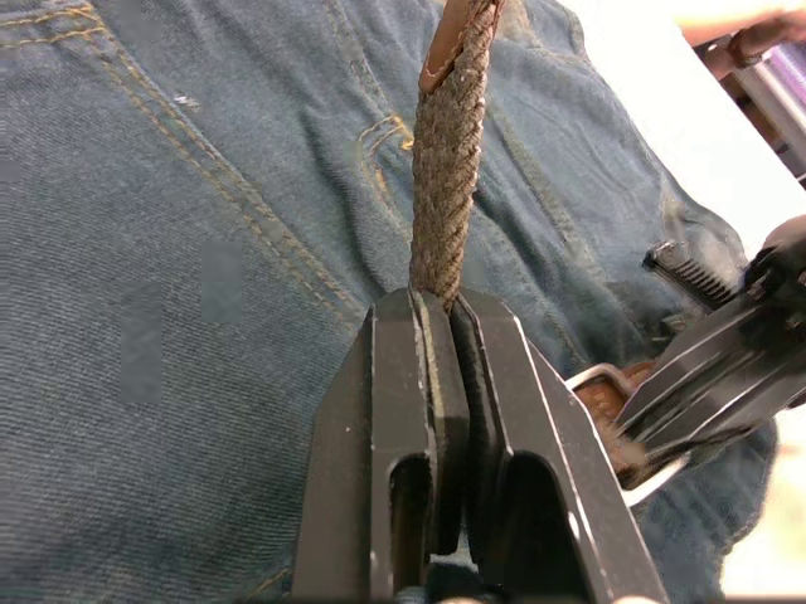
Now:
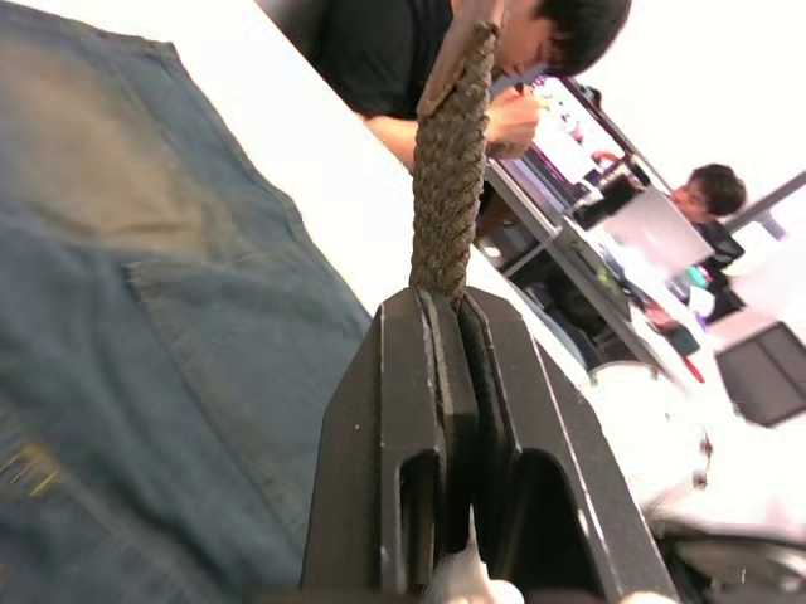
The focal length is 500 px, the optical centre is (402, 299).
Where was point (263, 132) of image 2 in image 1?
out of view
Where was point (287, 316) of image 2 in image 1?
[575, 110]
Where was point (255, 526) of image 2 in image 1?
[559, 256]
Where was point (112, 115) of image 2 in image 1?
out of view
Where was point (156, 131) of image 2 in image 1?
out of view
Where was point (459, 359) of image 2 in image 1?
on the gripper
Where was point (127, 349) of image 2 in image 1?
hidden
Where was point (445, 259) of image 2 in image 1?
moved
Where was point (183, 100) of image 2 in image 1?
out of view
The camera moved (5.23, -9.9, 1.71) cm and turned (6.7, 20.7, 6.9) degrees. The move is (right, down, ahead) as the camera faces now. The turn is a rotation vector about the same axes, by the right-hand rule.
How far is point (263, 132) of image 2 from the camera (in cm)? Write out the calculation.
Same point in image 1: out of view, so can't triangulate
Depth: about 47.6 cm
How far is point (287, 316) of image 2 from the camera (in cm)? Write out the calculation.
Same point in image 1: (575, 110)
Lens distortion: small
Corrected for the turn = (575, 110) rotated by (-6.7, -20.7, -6.9) degrees = (367, 175)
Shift in y = 175 - 316 = -141 px
Pixels from centre = 175 - 299 = -124 px
Depth = (focal length * move down - pixels from centre * move ahead) / shift = (500 * (-9.9) - (-124) * 1.71) / (-141) = (-4950 - (-212.04)) / (-141) = -4737.96 / (-141) = 33.6 cm
